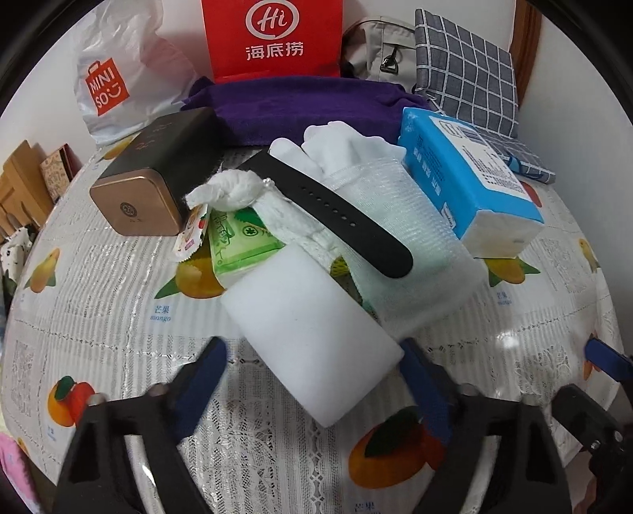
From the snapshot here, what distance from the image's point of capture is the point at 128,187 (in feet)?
0.42

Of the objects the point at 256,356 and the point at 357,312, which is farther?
the point at 256,356

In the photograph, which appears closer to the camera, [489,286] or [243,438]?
[243,438]

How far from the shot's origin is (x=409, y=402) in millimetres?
116

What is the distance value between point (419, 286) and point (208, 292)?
0.426 feet

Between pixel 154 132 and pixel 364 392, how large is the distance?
0.25 m

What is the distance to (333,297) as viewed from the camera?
0.11 meters

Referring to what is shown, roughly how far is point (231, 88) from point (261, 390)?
0.44 m

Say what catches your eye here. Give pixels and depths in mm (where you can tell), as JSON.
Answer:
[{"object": "wadded tissue", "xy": [234, 190], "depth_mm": 129}, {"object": "purple cloth", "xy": [301, 103], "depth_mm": 308}, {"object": "brown-and-gold tin", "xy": [154, 190], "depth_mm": 135}, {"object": "green packet", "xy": [237, 241], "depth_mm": 138}, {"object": "blue tissue pack", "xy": [467, 182], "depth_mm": 133}, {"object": "white mesh pouch", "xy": [400, 222]}]

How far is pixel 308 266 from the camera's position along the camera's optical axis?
11.9 cm

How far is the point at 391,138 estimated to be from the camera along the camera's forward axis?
0.761 feet

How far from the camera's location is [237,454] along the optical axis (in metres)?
0.10

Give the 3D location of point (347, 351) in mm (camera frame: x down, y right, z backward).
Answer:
(33, 15, -102)

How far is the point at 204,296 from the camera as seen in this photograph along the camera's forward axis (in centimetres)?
14.7

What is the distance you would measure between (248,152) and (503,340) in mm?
293

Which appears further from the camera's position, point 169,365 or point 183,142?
point 183,142

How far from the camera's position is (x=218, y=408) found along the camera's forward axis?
0.11 metres

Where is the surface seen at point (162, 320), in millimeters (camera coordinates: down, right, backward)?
(30, -99, -137)
